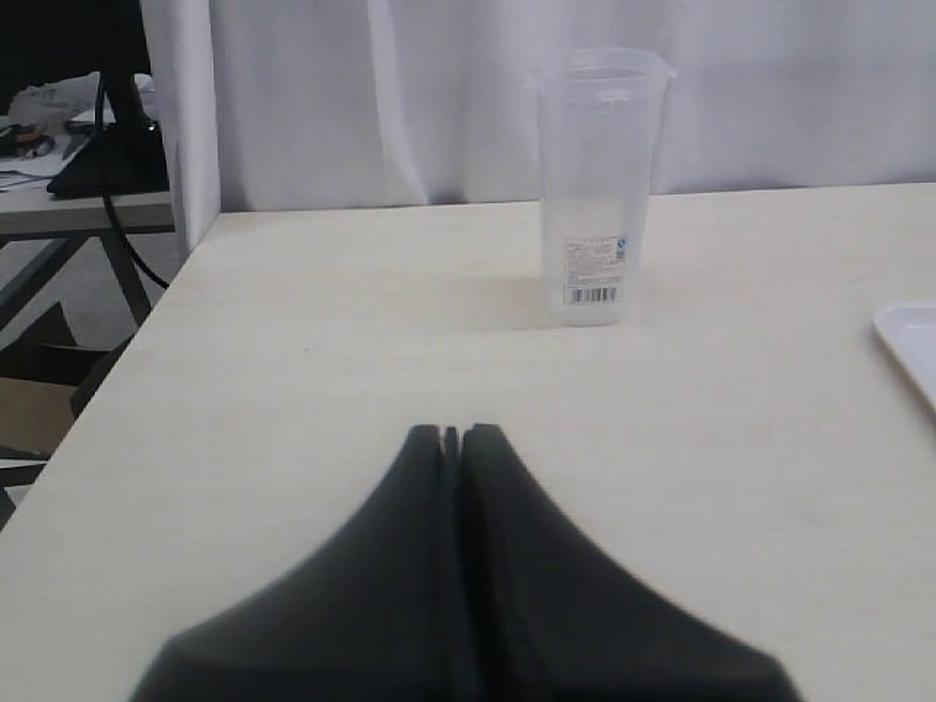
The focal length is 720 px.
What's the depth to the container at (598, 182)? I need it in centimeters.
The camera is 44.0 cm from the container at (598, 182).

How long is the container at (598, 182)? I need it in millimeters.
I'd guess 185 mm.

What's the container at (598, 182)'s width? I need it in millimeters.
I'd estimate 70 mm.

